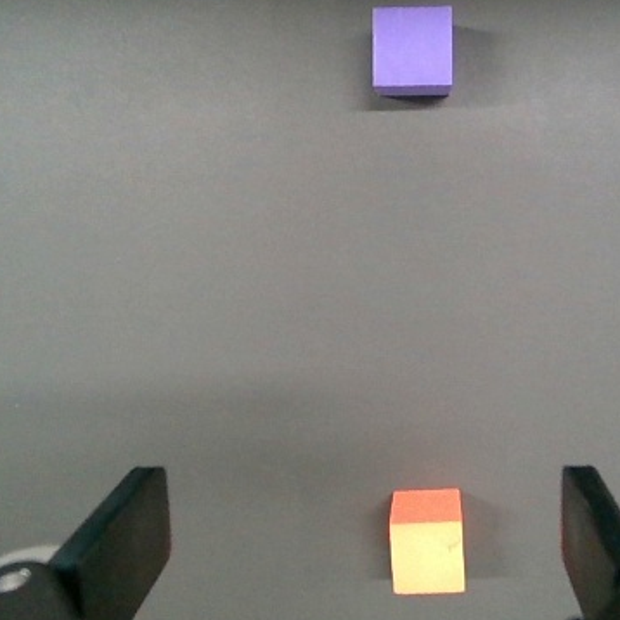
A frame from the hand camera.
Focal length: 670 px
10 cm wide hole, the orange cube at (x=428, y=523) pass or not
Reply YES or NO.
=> YES.
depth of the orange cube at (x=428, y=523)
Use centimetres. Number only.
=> 55.7
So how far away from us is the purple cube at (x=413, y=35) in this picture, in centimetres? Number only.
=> 52.0
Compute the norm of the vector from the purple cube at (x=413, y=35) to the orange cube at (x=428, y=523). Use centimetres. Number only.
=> 39.7
